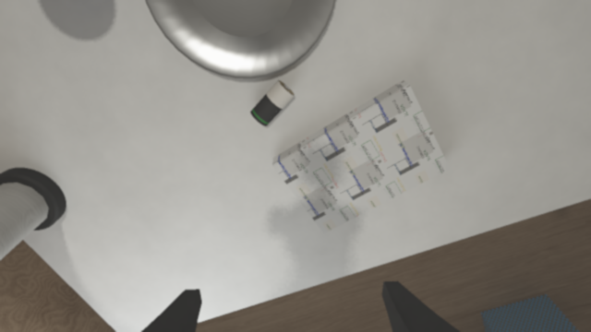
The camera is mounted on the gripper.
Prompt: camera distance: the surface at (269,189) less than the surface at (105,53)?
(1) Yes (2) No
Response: 2

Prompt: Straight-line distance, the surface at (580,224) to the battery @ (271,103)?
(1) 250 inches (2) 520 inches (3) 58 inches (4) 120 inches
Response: 3

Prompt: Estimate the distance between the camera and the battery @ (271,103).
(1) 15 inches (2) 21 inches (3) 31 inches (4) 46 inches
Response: 1

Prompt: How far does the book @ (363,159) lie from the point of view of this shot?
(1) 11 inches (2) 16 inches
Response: 2

